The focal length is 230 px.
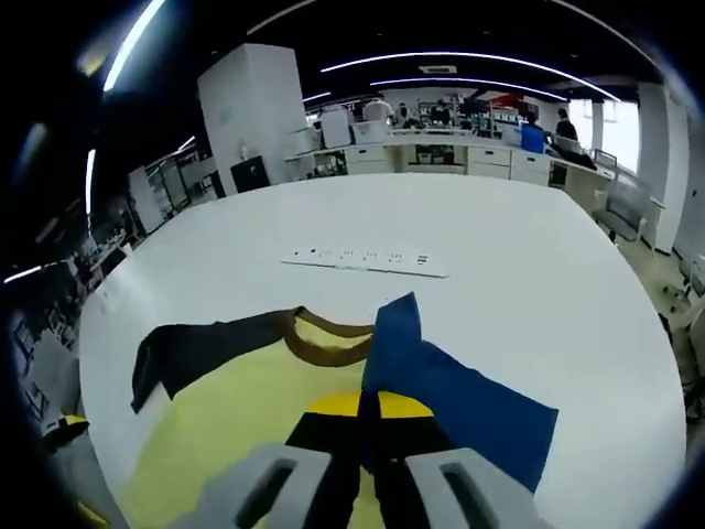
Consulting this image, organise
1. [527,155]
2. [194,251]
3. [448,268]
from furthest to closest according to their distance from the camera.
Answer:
[527,155] → [194,251] → [448,268]

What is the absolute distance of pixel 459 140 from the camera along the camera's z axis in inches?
72.51

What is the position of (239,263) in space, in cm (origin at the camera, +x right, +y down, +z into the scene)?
(-26.3, -4.0, 44.1)

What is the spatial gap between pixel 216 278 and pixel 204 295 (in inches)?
2.06

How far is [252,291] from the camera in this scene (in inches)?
14.16

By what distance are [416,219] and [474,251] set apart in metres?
0.15

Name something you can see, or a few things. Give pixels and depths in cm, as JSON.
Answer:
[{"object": "white power strip", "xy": [367, 259], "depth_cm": 37.3}, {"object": "round white table", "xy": [529, 287], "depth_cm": 27.0}]

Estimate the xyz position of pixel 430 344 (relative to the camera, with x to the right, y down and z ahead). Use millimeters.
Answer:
(68, 63, 227)

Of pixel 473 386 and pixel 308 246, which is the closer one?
pixel 473 386

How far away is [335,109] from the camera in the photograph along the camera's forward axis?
1.76 m

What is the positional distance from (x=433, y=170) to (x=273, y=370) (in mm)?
4049

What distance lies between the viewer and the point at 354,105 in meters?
3.96

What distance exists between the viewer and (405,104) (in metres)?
4.02

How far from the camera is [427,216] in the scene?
46.2 cm

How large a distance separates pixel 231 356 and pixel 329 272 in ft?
0.64

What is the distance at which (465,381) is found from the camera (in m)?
0.19

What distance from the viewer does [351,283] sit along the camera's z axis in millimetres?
335

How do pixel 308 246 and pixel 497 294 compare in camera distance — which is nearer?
pixel 497 294
